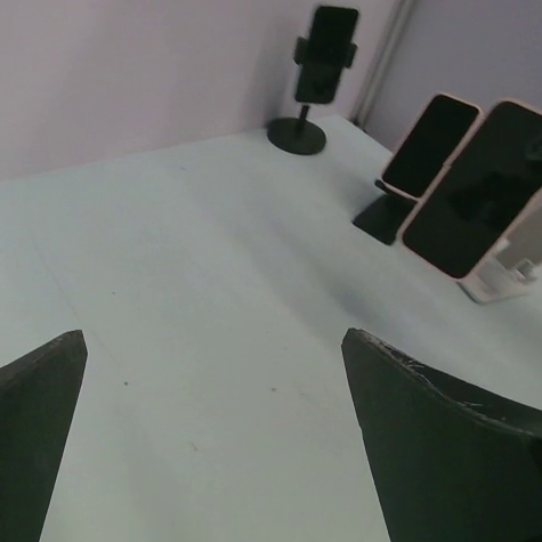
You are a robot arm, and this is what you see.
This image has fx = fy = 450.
- the pink-cased phone @ (519,103) forward distance from tips along the gripper's axis (centimetres): 25.1
- lateral move to align with the pink-cased phone @ (519,103) (centimetres; count right as positive): 24.5
